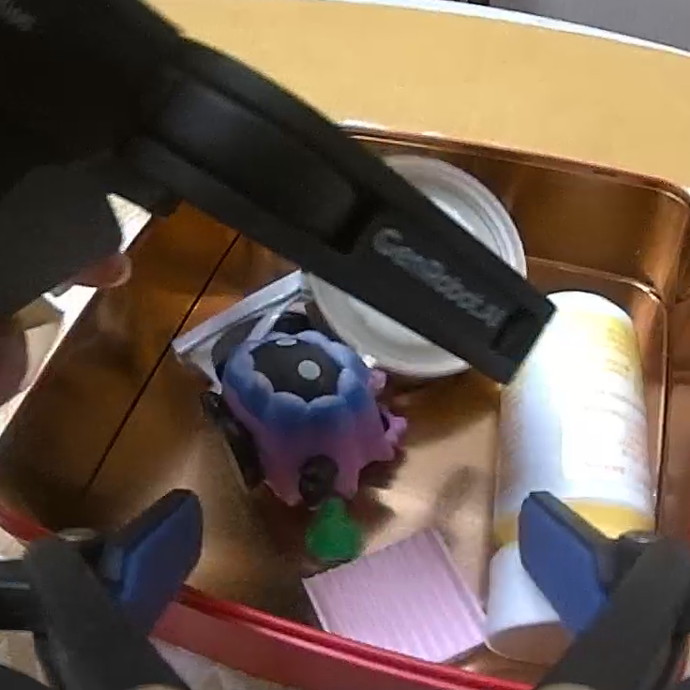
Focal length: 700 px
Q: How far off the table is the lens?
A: 20.7 centimeters
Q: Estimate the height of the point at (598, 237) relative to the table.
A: 3.1 centimeters
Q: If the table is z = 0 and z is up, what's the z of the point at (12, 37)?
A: 17.5 centimeters
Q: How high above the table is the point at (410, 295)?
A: 12.4 centimeters
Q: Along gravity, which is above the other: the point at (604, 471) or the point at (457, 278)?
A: the point at (457, 278)
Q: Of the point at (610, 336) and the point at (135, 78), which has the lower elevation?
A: the point at (610, 336)
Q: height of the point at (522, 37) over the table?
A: 0.0 centimeters
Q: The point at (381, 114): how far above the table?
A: 0.0 centimeters
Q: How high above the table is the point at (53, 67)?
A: 16.9 centimeters
